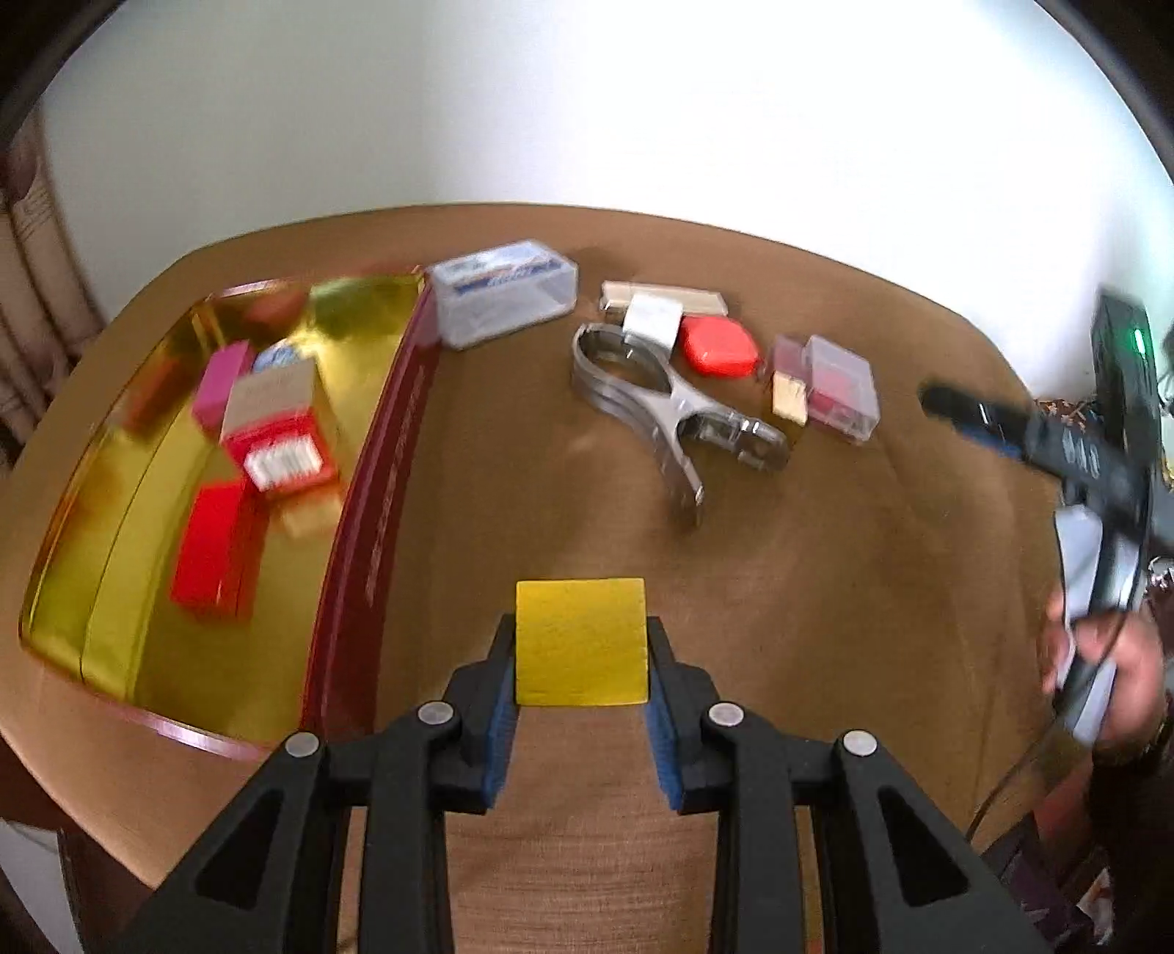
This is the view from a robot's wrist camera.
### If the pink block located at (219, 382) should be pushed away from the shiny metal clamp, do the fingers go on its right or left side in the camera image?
right

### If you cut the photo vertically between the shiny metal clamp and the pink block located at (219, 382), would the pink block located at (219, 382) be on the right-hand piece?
no

